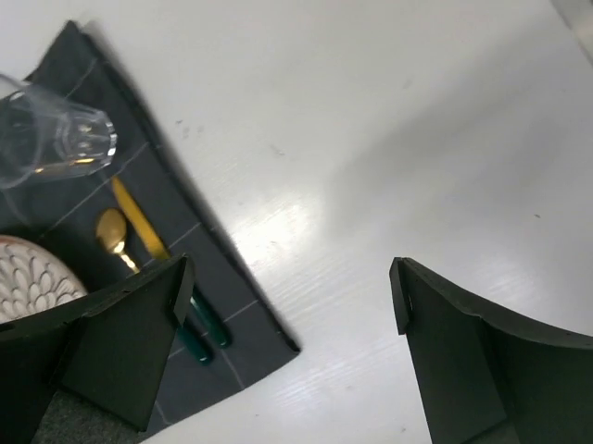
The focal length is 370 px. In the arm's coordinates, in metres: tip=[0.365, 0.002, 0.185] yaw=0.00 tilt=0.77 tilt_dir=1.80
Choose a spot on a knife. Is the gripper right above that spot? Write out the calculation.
Knife: at (139, 217)
Going straight down, the gripper lands at: (342, 217)
Gap right in the picture ~ -0.192 m
Gap up in the picture ~ -0.004 m
Picture right, in the arm's axes = (cos(yaw), sin(yaw)) = (cos(0.00), sin(0.00)) = (1.000, 0.000)
Picture up, in the arm's axes = (-sin(yaw), cos(yaw)) = (0.000, 1.000)
Move = gap right * picture right + gap up * picture up = -0.192 * (1.000, 0.000) + (-0.004) * (0.000, 1.000) = (-0.192, -0.004) m
Goal = tip + move = (0.365, 0.002) + (-0.192, -0.004) = (0.173, -0.002) m
Distance to move = sqrt((-0.192)**2 + (-0.004)**2) = 0.192 m
Lined up (within 0.02 m)? 0.192 >= 0.02, so no
